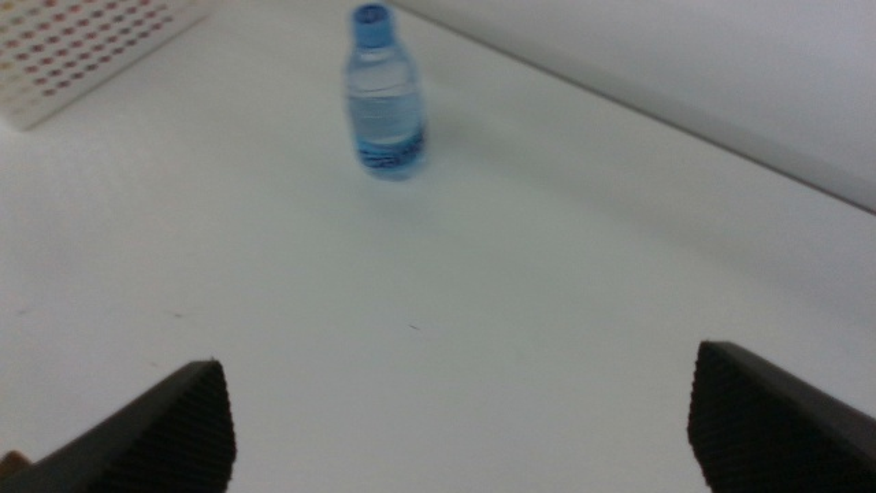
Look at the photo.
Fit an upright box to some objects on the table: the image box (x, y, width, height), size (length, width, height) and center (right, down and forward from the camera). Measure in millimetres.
1. blue plastic water bottle: [345, 4, 81, 175], [58, 44, 153], [-43, -114, 511] mm

